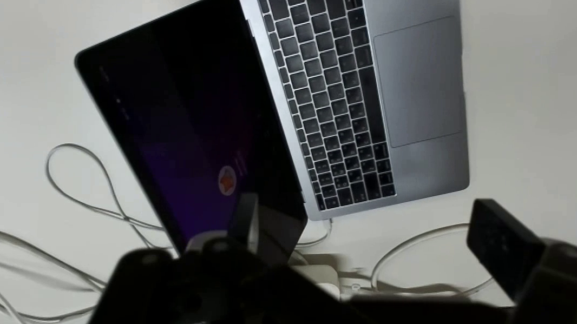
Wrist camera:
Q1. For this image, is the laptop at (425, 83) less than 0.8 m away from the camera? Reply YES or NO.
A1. YES

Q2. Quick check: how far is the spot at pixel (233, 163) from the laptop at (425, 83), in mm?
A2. The distance is about 235 mm.

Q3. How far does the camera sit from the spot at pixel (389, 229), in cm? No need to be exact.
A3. Its depth is about 56 cm.

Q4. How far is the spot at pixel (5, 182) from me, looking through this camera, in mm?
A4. It's roughly 533 mm from the lens.

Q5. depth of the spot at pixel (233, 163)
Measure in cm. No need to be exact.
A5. Roughly 39 cm from the viewpoint.

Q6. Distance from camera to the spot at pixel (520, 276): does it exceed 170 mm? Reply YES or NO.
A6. NO

